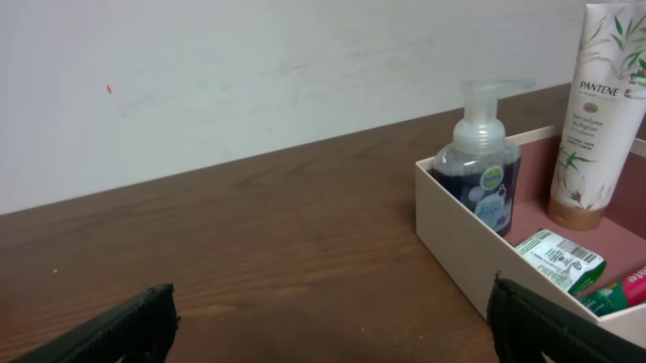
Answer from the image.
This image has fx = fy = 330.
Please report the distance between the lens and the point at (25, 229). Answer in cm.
51.5
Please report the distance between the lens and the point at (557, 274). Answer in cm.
25.6
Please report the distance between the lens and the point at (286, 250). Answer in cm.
37.6
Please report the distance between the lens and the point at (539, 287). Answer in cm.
19.0
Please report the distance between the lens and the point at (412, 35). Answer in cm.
57.3
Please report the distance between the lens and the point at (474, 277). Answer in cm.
26.2
